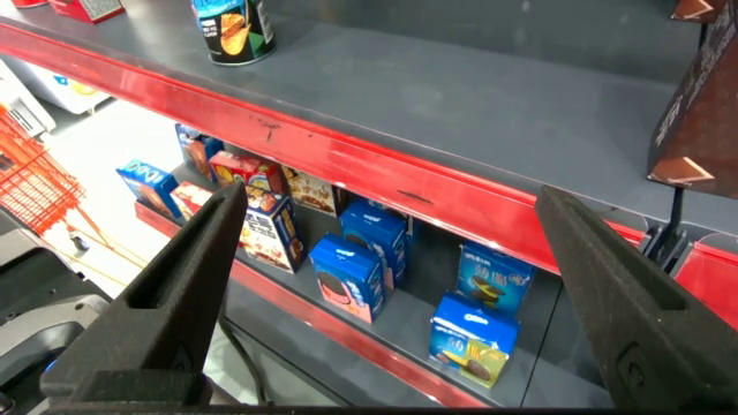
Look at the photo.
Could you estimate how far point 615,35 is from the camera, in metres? 0.334 metres
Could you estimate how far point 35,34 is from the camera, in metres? 0.488 metres
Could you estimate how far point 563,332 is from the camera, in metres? 0.553 metres
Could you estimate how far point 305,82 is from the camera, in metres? 0.328 metres
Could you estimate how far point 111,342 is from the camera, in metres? 0.068 metres
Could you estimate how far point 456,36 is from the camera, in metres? 0.359 metres
